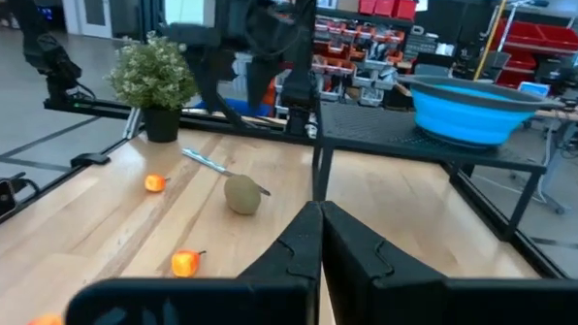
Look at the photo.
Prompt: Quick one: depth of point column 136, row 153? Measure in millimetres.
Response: 616 mm

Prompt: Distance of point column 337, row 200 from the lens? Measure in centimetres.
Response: 55.4 cm

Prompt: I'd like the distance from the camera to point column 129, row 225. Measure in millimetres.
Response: 421 mm

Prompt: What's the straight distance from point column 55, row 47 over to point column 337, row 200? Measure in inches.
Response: 29.1 in

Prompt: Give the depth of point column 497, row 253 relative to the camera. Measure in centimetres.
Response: 46.9 cm

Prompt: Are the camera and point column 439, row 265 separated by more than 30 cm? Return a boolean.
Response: true

